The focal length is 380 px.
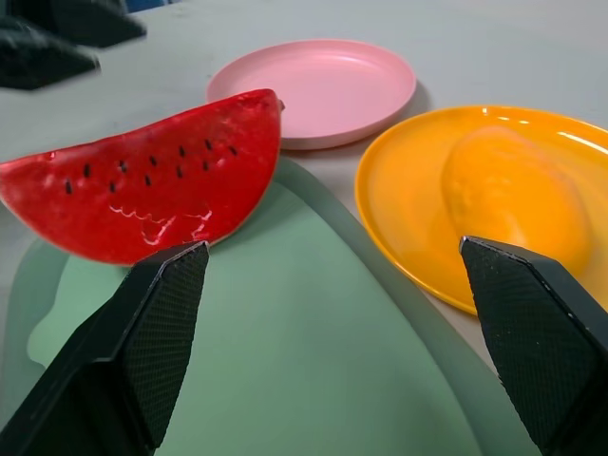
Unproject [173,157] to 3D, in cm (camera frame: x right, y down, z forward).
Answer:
(-7.1, -4.0, 21.3)

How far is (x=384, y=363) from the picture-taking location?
0.176 m

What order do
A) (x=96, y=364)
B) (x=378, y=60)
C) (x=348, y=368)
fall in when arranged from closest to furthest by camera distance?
(x=96, y=364) < (x=348, y=368) < (x=378, y=60)

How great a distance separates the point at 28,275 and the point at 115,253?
0.078 meters

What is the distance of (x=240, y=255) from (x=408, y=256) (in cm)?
10.0

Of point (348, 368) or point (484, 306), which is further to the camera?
point (348, 368)

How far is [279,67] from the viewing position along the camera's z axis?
41.9cm

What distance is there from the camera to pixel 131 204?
0.690 feet

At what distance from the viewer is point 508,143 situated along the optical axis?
0.207 meters

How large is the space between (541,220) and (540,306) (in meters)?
0.131

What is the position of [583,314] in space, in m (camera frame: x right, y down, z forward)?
(0.048, 0.015, 0.062)

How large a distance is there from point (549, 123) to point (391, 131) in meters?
0.117

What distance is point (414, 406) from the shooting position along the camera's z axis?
0.527 ft

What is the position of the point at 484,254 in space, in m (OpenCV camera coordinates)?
(0.046, 0.007, 0.091)

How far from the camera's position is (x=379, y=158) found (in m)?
0.270

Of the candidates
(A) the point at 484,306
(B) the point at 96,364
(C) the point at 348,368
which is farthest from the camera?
(C) the point at 348,368

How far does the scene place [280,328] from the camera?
0.195 metres

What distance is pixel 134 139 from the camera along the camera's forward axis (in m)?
0.205

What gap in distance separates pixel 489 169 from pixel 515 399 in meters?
0.152

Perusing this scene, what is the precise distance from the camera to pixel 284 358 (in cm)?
18.2

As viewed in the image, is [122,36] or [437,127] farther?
[437,127]

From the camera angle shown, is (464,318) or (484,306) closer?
(484,306)

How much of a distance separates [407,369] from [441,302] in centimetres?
4.2
